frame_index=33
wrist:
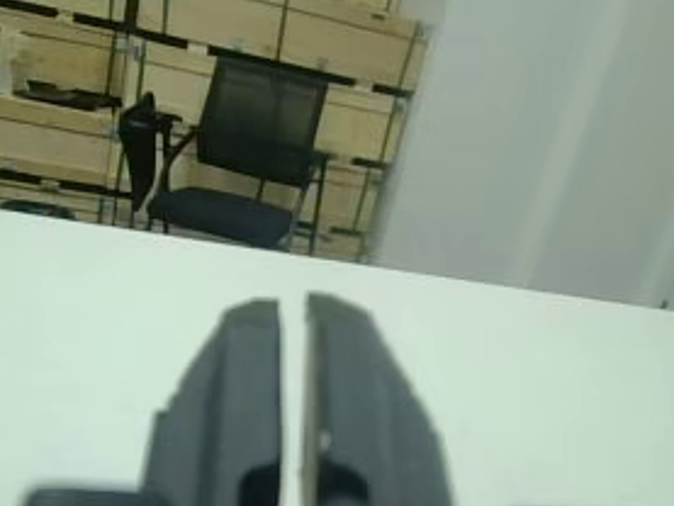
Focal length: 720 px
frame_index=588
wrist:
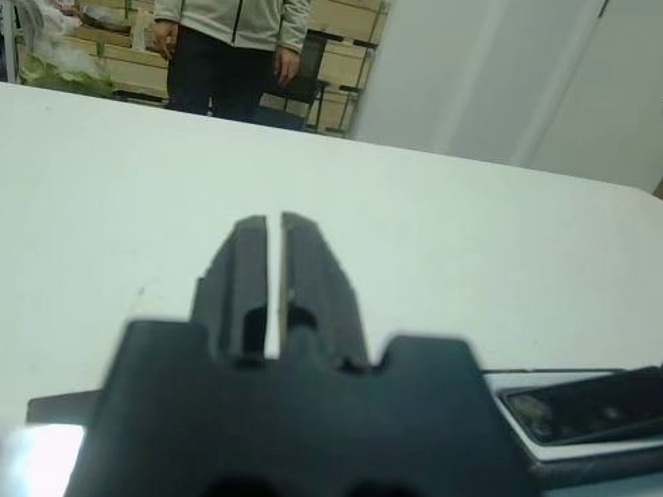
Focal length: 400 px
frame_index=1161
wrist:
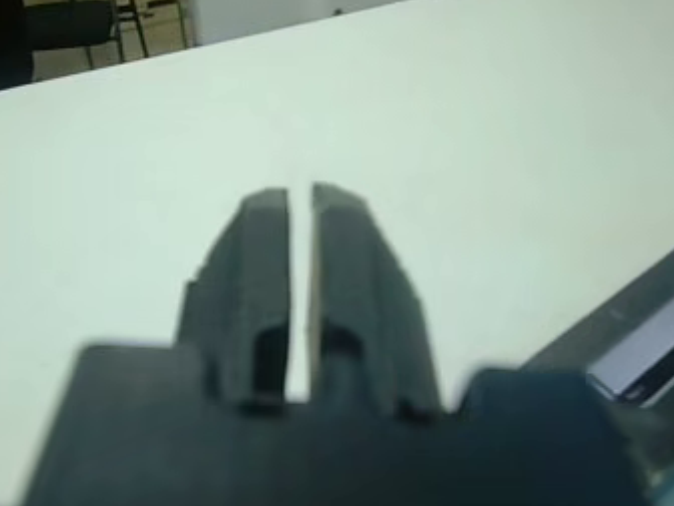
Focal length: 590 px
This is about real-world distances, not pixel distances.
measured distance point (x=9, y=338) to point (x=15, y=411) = 0.05 meters
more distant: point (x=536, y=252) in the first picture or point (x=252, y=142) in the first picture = point (x=536, y=252) in the first picture
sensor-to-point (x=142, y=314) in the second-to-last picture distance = 0.21 meters
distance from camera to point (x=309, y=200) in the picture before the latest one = 0.43 meters
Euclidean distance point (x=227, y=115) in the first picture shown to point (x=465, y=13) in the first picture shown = 0.91 meters
